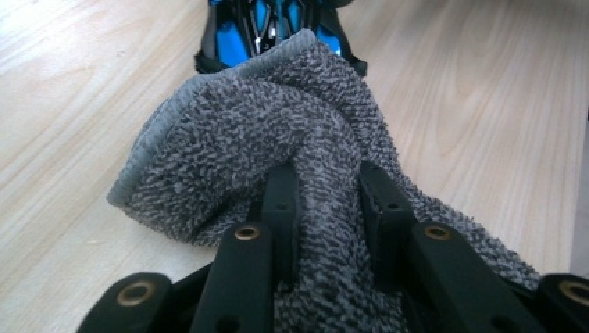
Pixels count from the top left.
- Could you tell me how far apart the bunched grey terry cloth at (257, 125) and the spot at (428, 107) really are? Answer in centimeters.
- The estimated distance from the spot at (428, 107) to the bunched grey terry cloth at (257, 125) is 11.6 cm.
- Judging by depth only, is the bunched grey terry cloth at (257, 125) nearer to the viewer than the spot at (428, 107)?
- yes
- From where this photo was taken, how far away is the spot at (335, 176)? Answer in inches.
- The distance between the lens and the spot at (335, 176) is 3.4 in.
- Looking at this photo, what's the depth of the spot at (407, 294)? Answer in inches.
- The depth of the spot at (407, 294) is 2.8 in.
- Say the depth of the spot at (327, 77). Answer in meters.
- Along the camera's viewing axis, the spot at (327, 77) is 0.089 m out.
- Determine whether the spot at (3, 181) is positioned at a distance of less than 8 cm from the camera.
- no
